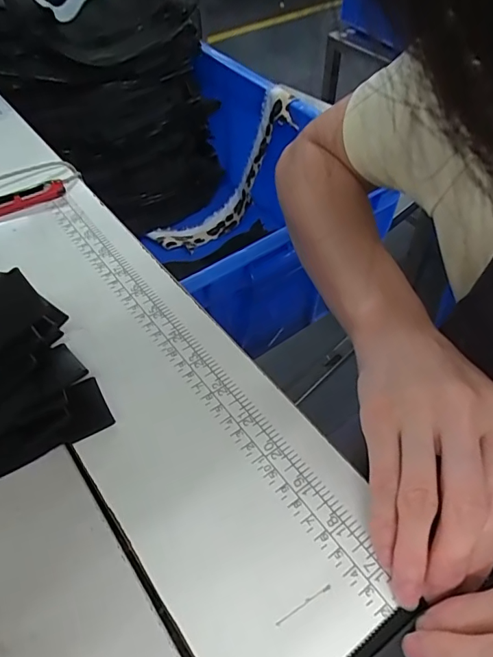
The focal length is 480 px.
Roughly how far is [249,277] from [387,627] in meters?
0.307

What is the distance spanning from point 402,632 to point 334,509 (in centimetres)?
5.7

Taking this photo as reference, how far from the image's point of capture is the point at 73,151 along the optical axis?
63.7cm

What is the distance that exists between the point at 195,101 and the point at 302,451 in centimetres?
60.6

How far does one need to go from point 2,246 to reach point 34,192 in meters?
0.064

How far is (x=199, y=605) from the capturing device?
0.705 ft

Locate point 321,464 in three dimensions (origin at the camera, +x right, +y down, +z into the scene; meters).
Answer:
(0.040, 0.072, 0.255)

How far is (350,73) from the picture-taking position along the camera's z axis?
1517mm

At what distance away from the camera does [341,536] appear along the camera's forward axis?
23.3 cm

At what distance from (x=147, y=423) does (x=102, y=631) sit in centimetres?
9.8

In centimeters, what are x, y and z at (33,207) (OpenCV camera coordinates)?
(-17.4, -9.9, 39.2)

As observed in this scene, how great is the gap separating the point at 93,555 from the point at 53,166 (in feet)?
1.102

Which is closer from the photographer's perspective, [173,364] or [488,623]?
[488,623]

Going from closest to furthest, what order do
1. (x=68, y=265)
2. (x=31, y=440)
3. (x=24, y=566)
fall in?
(x=24, y=566) → (x=31, y=440) → (x=68, y=265)

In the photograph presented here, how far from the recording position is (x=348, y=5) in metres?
1.351

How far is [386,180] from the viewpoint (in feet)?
1.096

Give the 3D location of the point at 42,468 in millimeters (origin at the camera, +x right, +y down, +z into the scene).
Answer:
(-107, 74, 255)

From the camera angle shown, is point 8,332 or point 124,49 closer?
point 8,332

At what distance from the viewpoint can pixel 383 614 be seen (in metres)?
0.212

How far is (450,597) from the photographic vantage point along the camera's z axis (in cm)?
20.6

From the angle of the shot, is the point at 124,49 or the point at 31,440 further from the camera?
the point at 124,49

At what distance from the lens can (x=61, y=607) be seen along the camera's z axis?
8.50 inches

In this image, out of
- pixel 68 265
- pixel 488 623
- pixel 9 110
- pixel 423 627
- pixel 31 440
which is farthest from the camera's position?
pixel 9 110
